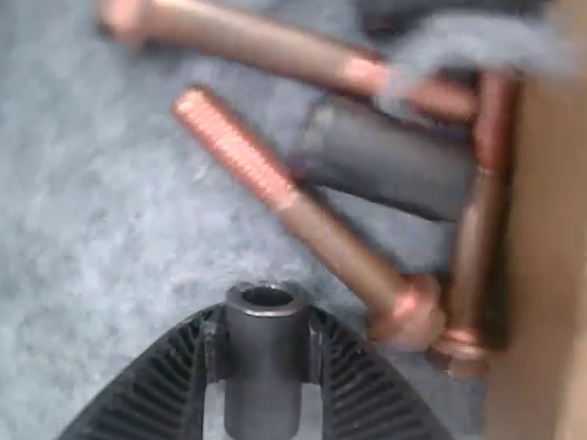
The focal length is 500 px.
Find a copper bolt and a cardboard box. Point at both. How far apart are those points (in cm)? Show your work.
Copper bolt: pixel (402, 302), depth ≈ 11.9 cm
Cardboard box: pixel (563, 411), depth ≈ 9.8 cm
Difference across the image ≈ 3.2 cm
Depth difference = 11.9 − 9.8 = 2.1 cm
Straight-line distance = √(difference across the image² + depth difference²) = √(3.2² + 2.1²) = 3.8 cm
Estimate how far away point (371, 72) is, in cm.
10.9
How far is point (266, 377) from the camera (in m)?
0.112
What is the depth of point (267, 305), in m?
0.126
